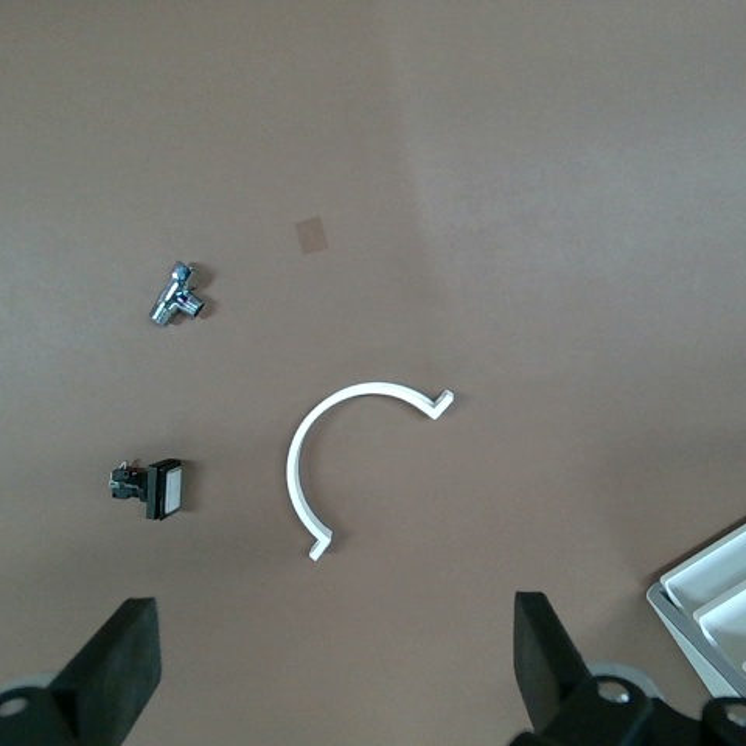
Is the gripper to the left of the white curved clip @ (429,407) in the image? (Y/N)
Y.

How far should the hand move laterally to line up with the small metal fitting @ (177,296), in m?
Probably 0.170m left.

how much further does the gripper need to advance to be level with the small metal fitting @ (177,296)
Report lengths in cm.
Close to 38.6cm.

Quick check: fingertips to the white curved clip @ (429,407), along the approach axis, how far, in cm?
I'd say 37.8cm.

